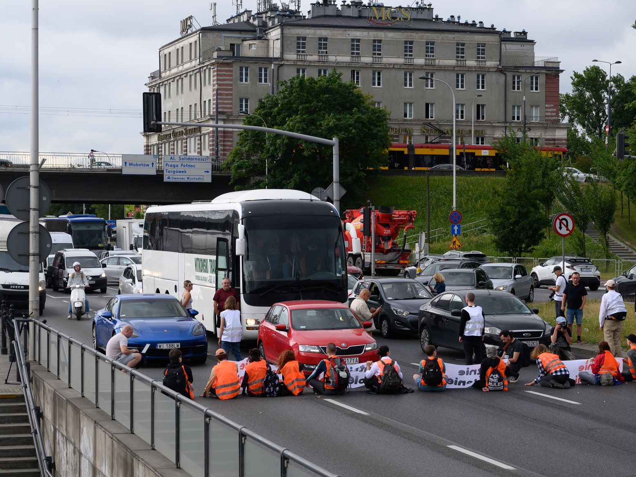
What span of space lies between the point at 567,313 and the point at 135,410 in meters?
15.0

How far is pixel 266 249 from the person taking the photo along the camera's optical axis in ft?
79.9

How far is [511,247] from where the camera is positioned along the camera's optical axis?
5299 cm

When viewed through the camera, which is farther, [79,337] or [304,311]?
[79,337]

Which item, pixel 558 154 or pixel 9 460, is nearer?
pixel 9 460

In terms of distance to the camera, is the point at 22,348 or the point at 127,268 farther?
the point at 127,268

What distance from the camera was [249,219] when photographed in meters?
24.4

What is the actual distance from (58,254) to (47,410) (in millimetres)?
32377

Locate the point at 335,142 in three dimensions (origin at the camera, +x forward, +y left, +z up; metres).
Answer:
(34.44, -0.55, 3.09)

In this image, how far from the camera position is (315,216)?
81.9ft

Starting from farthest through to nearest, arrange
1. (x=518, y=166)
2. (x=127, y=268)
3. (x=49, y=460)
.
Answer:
(x=518, y=166) > (x=127, y=268) > (x=49, y=460)

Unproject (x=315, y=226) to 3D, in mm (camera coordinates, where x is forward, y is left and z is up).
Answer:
(24856, 66, 273)

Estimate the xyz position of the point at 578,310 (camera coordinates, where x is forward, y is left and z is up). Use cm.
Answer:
(2492, -609, -169)

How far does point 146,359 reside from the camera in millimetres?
21773

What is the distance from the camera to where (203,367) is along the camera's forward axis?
22.2 meters

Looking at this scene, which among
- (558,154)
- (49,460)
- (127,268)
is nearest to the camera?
(49,460)

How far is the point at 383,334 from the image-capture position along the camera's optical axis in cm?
2843

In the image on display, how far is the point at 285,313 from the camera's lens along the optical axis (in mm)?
20800

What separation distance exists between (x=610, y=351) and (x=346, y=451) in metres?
8.31

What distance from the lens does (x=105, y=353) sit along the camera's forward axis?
2347 cm

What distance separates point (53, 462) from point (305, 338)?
204 inches

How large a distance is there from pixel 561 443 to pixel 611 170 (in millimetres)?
57422

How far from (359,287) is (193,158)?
46.2 metres
